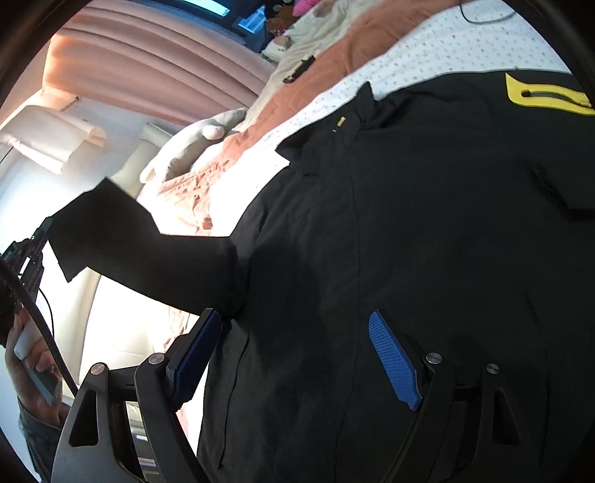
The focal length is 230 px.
Prompt: Estimate depth: the point at (x=129, y=328). In centimetres, please.
Response: 75.7 cm

Prompt: distance camera the point at (x=367, y=77)
In centimetres, please.
Response: 32.6 cm

Prompt: Check if the point at (x=150, y=112) is closer to camera than the point at (x=288, y=178). (Y/N)
Response: N

Prompt: Checking: how far is the point at (x=253, y=258) from my camera right now? In centimetres, please.
Response: 39.3 cm

Prompt: When you look at this photo, can you tell me which of the two, the point at (x=330, y=131) or the point at (x=437, y=359), is positioned farther away from the camera that took it?
Response: the point at (x=330, y=131)

